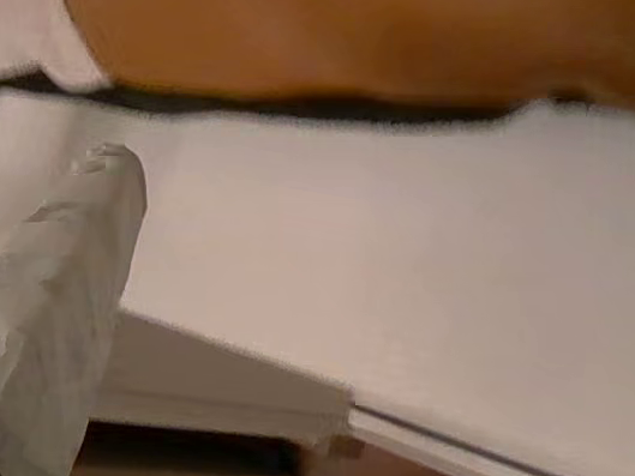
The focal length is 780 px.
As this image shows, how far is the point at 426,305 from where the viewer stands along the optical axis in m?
0.23

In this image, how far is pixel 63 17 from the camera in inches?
10.10

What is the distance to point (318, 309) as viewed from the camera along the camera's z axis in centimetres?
26.2

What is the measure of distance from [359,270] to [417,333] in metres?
0.03

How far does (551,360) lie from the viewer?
19.4 centimetres

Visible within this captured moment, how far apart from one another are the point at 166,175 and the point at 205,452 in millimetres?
658

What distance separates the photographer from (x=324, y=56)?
164 millimetres

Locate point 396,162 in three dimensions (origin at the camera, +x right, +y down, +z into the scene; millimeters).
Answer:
(26, -25, 251)

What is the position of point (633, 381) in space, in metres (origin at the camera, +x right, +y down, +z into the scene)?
(0.074, 0.034, 0.178)

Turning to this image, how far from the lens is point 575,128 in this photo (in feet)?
0.67

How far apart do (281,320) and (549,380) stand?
0.11 m

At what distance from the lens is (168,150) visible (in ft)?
1.18

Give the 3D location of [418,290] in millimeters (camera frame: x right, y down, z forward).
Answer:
(30, 16, 232)

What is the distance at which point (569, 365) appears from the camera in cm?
19.1

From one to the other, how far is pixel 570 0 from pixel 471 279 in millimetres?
115

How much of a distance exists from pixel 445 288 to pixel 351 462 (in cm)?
77.0

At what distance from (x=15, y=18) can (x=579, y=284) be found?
0.697ft

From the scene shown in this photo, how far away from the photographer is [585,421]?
0.605 feet
